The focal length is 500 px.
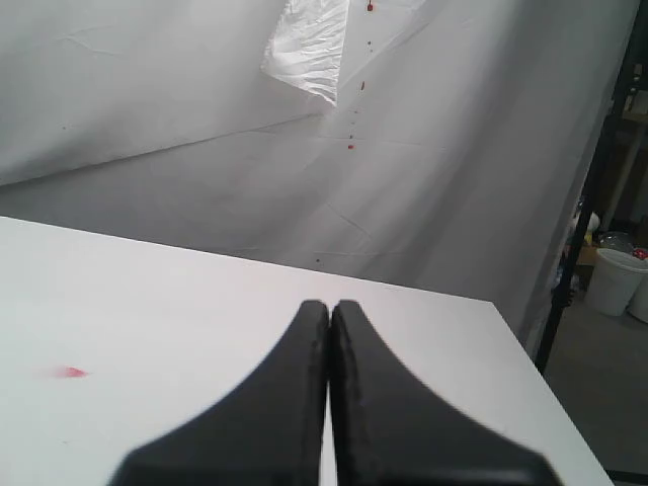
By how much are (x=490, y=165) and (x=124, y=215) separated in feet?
2.33

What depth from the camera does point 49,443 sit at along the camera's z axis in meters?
0.35

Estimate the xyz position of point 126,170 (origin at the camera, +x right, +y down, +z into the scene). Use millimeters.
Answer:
(-368, -97, 931)

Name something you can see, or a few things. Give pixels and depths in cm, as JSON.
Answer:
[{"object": "white bucket", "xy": [614, 279], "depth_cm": 184.7}]

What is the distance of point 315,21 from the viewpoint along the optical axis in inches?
32.17

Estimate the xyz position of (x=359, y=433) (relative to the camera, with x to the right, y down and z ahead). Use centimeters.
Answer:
(0.4, 2.6, 6.2)

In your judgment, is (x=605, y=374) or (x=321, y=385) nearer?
(x=321, y=385)

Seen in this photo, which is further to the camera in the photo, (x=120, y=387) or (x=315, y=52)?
(x=315, y=52)

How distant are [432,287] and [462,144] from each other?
0.30 metres

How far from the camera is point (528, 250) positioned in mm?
1030

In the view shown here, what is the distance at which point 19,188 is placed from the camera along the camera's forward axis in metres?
0.93

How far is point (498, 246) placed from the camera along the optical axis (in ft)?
3.36

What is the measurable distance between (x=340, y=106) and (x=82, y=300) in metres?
0.56

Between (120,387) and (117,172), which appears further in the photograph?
(117,172)

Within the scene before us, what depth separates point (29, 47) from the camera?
852 mm

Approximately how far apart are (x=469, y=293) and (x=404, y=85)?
0.45 metres

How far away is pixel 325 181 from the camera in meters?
0.96

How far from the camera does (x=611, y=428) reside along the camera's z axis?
134.8cm
